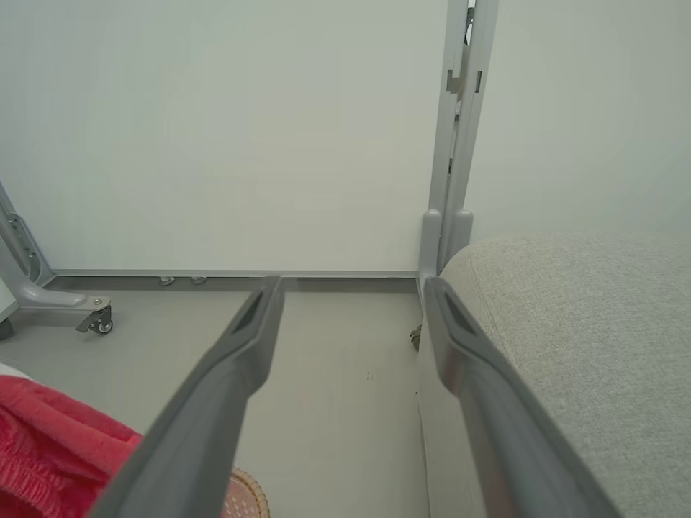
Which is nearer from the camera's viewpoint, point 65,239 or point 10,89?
point 10,89

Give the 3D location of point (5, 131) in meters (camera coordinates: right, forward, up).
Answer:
(-0.702, 0.688, 0.264)

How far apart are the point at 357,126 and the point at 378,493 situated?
61.4cm

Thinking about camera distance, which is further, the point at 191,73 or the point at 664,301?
the point at 191,73

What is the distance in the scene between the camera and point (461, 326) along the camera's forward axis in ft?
0.297

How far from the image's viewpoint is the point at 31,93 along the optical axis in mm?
648

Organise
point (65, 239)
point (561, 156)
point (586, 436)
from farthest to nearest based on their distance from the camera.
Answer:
point (65, 239) → point (561, 156) → point (586, 436)

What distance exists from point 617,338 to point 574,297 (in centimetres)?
5.3

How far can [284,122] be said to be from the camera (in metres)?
0.671

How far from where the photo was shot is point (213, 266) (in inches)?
33.53

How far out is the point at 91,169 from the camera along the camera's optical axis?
2.391 feet

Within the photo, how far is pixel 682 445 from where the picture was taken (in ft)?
0.652

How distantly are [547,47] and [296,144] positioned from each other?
1.540 ft

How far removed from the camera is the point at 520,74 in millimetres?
609

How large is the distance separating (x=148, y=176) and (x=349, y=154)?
1.404 ft

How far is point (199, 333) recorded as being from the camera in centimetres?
78.4

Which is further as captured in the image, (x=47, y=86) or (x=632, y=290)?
(x=47, y=86)

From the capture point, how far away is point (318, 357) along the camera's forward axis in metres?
0.716

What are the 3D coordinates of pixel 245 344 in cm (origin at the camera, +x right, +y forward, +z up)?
(-2.4, 8.4, -2.1)

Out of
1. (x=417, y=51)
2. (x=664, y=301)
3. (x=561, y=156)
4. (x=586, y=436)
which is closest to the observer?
(x=586, y=436)

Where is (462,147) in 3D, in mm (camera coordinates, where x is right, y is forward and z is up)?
(226, 682, 216)

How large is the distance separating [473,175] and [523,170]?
9.6cm

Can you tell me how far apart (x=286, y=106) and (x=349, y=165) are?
0.535 feet
